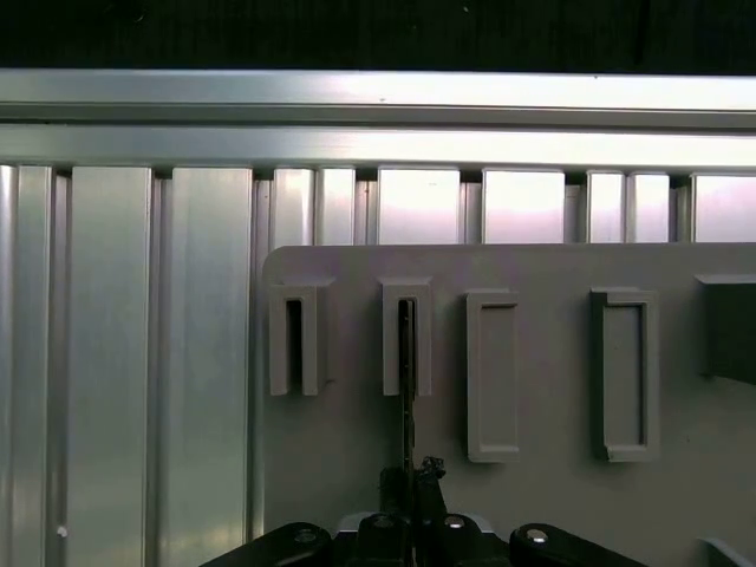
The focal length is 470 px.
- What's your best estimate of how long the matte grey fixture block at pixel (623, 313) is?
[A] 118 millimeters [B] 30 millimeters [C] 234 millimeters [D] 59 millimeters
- [D] 59 millimeters
